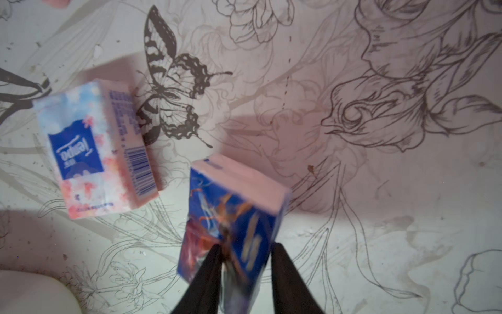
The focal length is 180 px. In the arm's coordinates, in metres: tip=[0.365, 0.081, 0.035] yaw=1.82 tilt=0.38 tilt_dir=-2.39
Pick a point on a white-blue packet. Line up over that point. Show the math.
White-blue packet: at (92, 152)
Going straight down, the gripper lands at: (255, 227)
Offset right in the picture: about -0.090 m
Offset up in the picture: about 0.050 m
Picture right, in the arm's axes = (cos(yaw), sin(yaw)) = (cos(1.82), sin(1.82)) = (-0.247, 0.969)
Picture up, in the arm's axes = (-sin(yaw), cos(yaw)) = (-0.969, -0.247)
Move = offset right * picture right + offset up * picture up = -0.090 * (-0.247, 0.969) + 0.050 * (-0.969, -0.247) = (-0.026, -0.100) m
New position = tip + move = (0.365, 0.081) + (-0.026, -0.100) = (0.339, -0.019) m
Length of the move = sqrt((-0.026)^2 + (-0.100)^2) = 0.103 m
Lined up before moving (within 0.02 m)? 0.103 >= 0.02, so no
